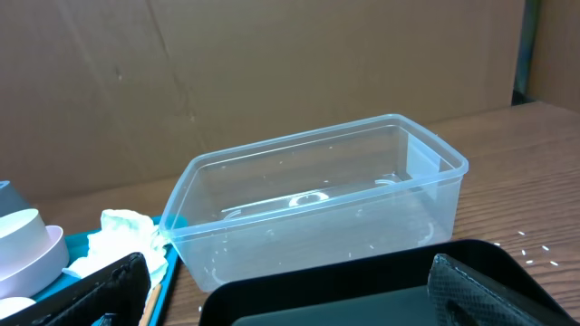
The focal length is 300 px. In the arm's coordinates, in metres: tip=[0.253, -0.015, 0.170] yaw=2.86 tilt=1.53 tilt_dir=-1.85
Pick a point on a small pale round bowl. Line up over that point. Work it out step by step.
Small pale round bowl: pixel (31, 279)
Where the gripper would land: below the image
Error right in the image: about -0.355 m
Error up in the image: about 0.186 m
Image right, in the arm's axes = (cos(yaw), sin(yaw)) = (cos(2.86), sin(2.86)) = (-0.961, 0.278)
Image up, in the arm's axes = (-sin(yaw), cos(yaw)) = (-0.278, -0.961)
Move = error right * image right + error up * image up = -0.355 * (-0.961, 0.278) + 0.186 * (-0.278, -0.961) = (0.289, -0.277) m
Target = tip + move = (0.253, -0.015) + (0.289, -0.277) = (0.542, -0.292) m
Length of the move = sqrt(0.289^2 + (-0.277)^2) = 0.400 m
Lined up to begin with (within 0.02 m)? 0.400 >= 0.02, so no
